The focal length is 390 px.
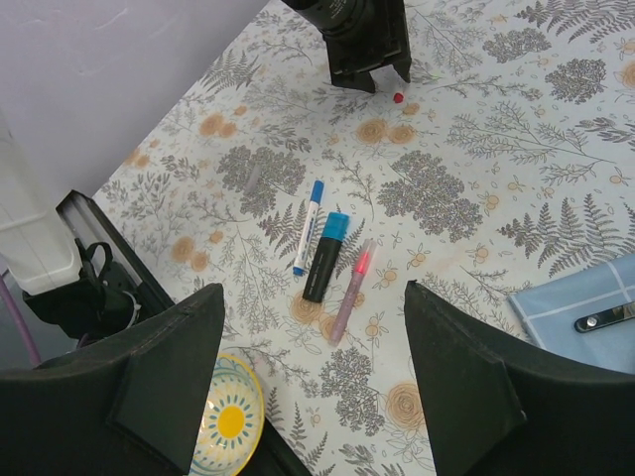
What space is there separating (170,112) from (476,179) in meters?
0.539

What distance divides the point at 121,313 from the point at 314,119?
36.2 cm

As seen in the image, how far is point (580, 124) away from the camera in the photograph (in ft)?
1.311

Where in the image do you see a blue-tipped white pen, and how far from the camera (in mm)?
[308, 227], 467 mm

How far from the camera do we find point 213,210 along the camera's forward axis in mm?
551

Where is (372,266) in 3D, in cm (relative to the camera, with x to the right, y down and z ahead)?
(6.0, 2.6, 42.5)

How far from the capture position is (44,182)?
2.154 ft

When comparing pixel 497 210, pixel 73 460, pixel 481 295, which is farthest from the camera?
pixel 497 210

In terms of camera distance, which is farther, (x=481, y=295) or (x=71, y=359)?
(x=481, y=295)

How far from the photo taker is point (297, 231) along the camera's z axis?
48.2 cm

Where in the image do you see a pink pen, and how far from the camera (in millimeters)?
(352, 290), 413 millimeters

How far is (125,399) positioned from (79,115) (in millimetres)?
708

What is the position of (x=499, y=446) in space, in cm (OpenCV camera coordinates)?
(3.4, 3.8, 7.2)

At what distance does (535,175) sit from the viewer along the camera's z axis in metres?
0.396

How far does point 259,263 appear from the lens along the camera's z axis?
484mm

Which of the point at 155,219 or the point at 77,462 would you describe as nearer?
the point at 77,462

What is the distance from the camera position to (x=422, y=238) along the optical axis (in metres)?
0.416

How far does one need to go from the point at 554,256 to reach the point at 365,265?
17.9cm

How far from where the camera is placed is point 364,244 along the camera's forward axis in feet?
1.401

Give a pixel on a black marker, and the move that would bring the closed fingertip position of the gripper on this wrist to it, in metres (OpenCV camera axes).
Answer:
(326,258), offset (0.011, -0.001, 0.285)
